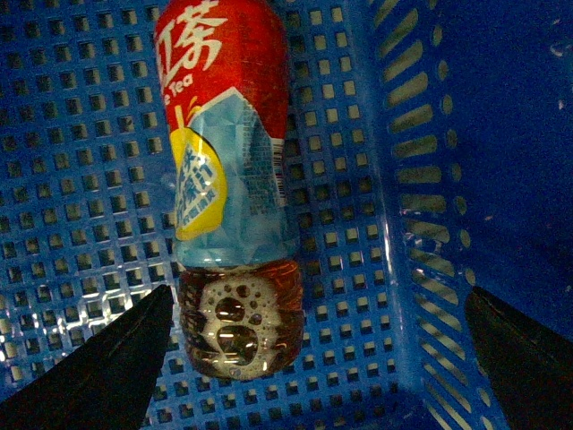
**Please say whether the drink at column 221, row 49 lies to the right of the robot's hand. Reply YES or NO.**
NO.

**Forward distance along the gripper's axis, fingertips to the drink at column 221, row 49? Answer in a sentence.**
The forward distance from the fingertips along the tool axis to the drink at column 221, row 49 is 0.087 meters.

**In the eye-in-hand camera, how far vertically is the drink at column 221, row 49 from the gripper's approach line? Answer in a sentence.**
In the end effector frame, the vertical misalignment between the approach axis and the drink at column 221, row 49 is 0.057 meters up.

